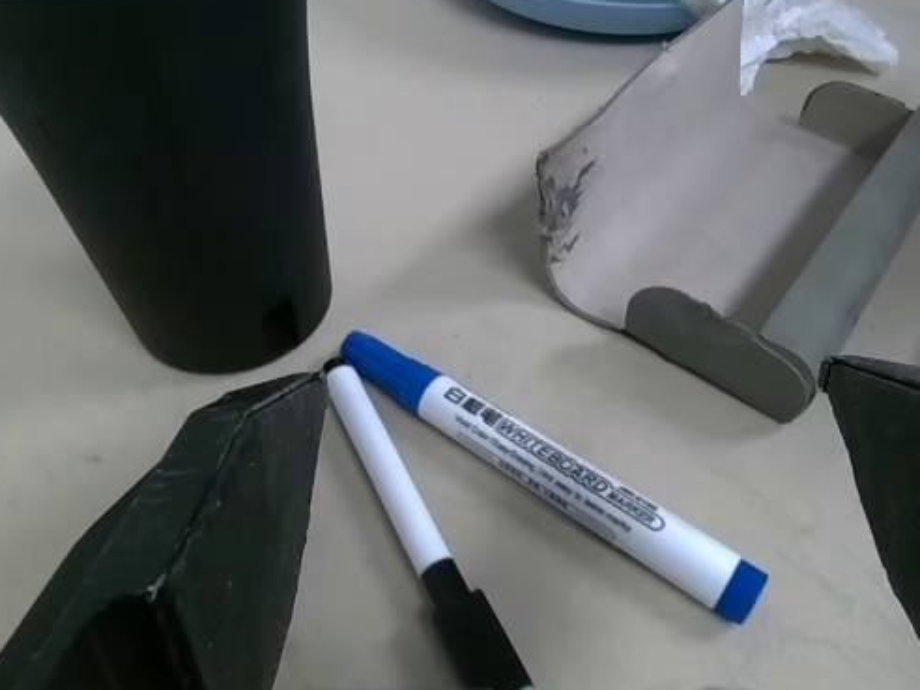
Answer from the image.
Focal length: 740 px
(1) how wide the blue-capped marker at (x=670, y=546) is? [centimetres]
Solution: 1.2 cm wide.
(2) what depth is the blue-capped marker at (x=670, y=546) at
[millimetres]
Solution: 156 mm, roughly.
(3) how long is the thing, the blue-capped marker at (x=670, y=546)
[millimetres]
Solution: Somewhere around 115 mm.
